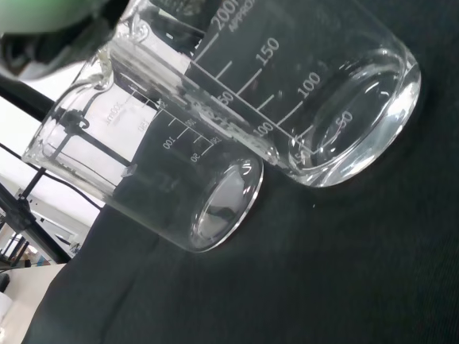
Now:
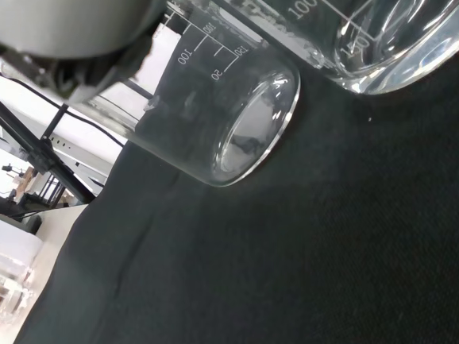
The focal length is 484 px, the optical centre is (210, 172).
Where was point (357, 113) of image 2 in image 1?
[306, 200]
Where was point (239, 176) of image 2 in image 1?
[213, 244]
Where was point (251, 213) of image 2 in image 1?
[224, 277]
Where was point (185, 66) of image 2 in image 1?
[168, 149]
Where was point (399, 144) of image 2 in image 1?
[334, 227]
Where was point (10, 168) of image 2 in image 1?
out of view
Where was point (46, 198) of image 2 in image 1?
[7, 255]
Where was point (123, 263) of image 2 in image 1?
[106, 321]
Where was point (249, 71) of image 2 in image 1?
[222, 156]
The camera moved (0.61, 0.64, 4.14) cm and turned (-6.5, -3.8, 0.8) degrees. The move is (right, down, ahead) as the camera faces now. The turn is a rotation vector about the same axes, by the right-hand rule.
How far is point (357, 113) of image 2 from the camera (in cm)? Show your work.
Same point in image 1: (306, 200)
Lens distortion: small
Without the rotation = (306, 200) rotated by (6.5, 3.8, -0.8) degrees = (340, 143)
Parallax in y = 143 - 113 = 30 px
Pixels from centre = 143 - 172 = -29 px
Depth = (focal length * move down - pixels from centre * move ahead) / parallax = (484 * 0.64 - (-29) * 4.14) / 30 = (309.76 - (-120.06)) / 30 = 429.82 / 30 = 14.3 cm
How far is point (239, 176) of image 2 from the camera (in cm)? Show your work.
Same point in image 1: (213, 244)
Lens distortion: small
Without the rotation = (213, 244) rotated by (6.5, 3.8, -0.8) degrees = (246, 188)
Parallax in y = 188 - 176 = 12 px
Pixels from centre = 188 - 172 = 16 px
Depth = (focal length * move down - pixels from centre * move ahead) / parallax = (484 * 0.64 - 16 * 4.14) / 12 = (309.76 - 66.24) / 12 = 243.52 / 12 = 20.3 cm
